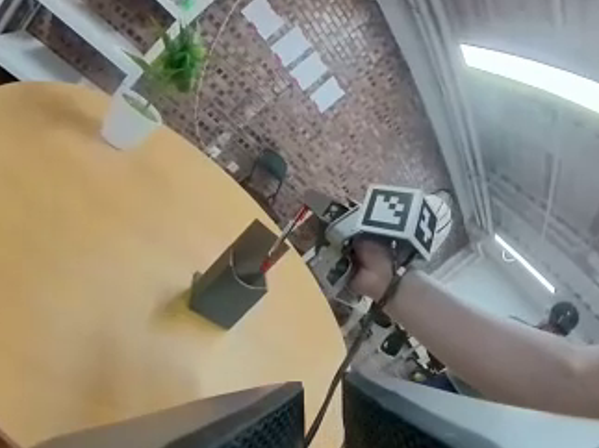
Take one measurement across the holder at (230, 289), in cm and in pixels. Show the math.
True size ≈ 9.1 cm
Edges: (219, 257), (261, 298)
Size in the image = √((261 − 219)² + (298 − 257)²) = 59 px
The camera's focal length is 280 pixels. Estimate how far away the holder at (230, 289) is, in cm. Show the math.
Depth = focal length × true size ÷ size in the image = 280 × 9.1 ÷ 59 = 43.2 cm
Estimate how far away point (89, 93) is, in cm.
51.1
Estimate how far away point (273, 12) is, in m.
1.738
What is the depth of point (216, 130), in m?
2.194
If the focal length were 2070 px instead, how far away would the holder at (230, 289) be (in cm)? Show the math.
Depth = focal length × true size ÷ size in the image = 2070 × 9.1 ÷ 59 = 319.3 cm
